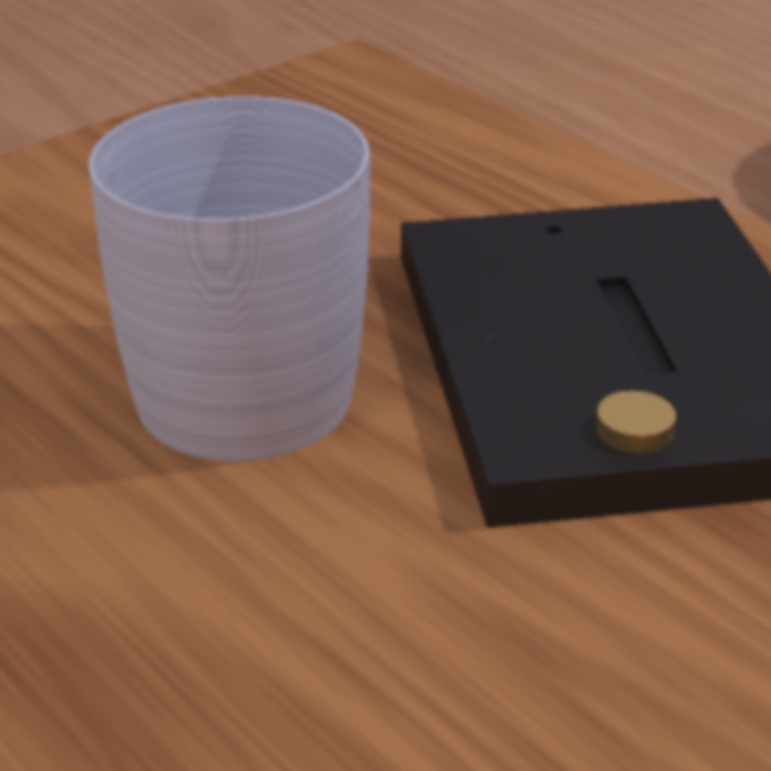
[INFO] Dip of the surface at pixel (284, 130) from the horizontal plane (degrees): 89
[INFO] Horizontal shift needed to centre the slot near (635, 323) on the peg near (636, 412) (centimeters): 6
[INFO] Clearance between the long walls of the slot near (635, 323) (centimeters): 1
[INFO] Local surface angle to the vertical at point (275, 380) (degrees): 6
